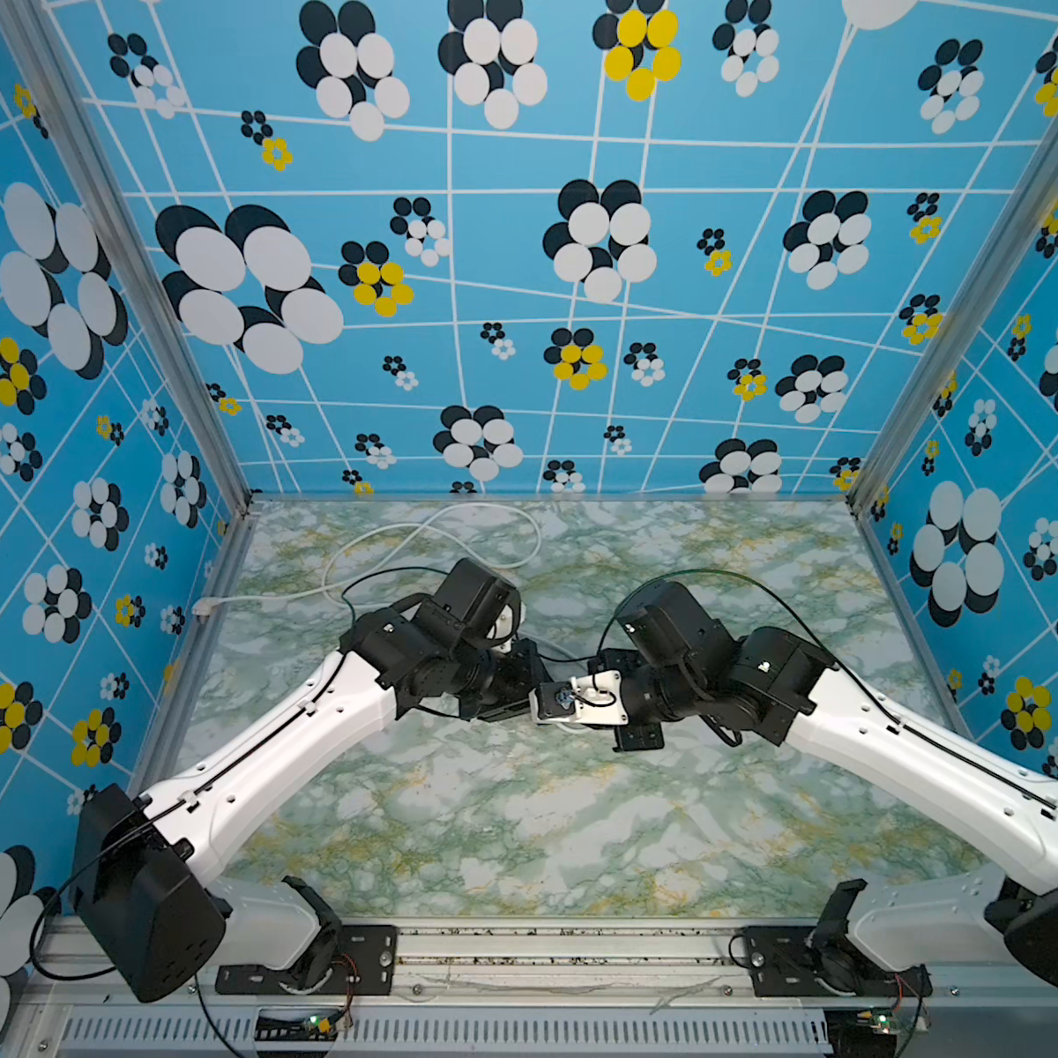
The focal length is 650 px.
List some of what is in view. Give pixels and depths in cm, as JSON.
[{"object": "aluminium front rail frame", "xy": [698, 994], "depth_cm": 73.3}, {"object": "white power strip cord", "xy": [202, 607], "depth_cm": 107.9}]
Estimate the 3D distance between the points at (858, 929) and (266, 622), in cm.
88.6
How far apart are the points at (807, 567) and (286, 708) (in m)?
0.941
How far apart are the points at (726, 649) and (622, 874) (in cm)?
40.9
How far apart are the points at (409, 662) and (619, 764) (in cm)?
49.2
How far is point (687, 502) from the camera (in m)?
1.224
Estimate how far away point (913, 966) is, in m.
0.594
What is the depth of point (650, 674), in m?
0.614
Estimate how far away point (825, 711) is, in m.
0.480
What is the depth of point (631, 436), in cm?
117.6
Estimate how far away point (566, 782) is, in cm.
89.0
